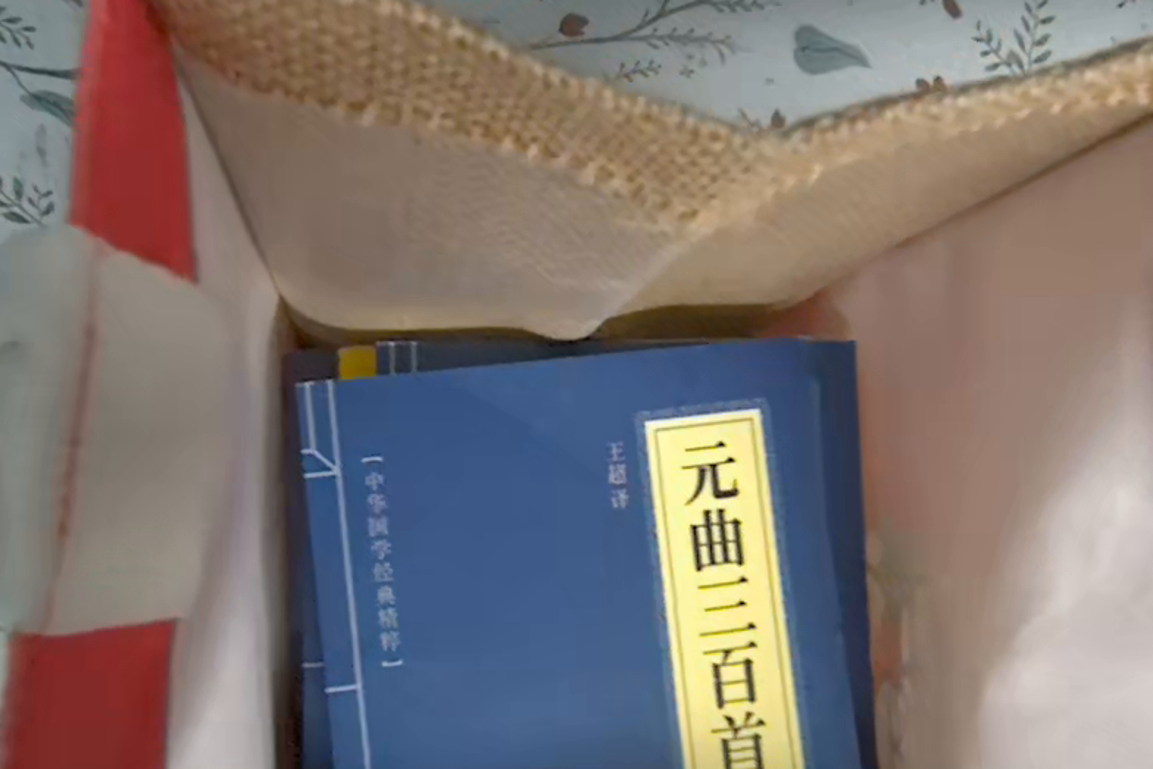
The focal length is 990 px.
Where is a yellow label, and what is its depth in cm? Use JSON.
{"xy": [728, 644], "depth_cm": 24.3}
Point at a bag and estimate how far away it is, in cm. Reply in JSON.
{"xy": [1140, 296], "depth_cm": 16.1}
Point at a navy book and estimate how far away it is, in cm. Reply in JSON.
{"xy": [591, 602], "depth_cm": 23.9}
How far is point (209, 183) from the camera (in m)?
0.14
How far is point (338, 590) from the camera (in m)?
0.23
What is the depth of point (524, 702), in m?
0.23
